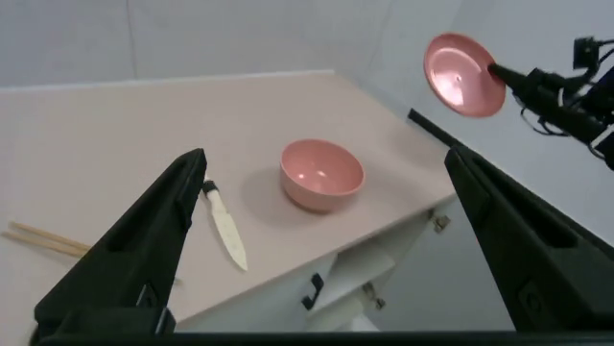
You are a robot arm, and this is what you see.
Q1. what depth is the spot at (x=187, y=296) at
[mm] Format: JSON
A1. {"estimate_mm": 363}

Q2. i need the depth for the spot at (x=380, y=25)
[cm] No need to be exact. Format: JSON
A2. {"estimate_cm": 98}

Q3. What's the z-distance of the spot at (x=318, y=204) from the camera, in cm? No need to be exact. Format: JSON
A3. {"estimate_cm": 49}

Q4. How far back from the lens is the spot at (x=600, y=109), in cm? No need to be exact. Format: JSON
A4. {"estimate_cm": 48}

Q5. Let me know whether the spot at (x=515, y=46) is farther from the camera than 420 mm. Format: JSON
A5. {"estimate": true}

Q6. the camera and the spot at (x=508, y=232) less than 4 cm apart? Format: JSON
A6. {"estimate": false}

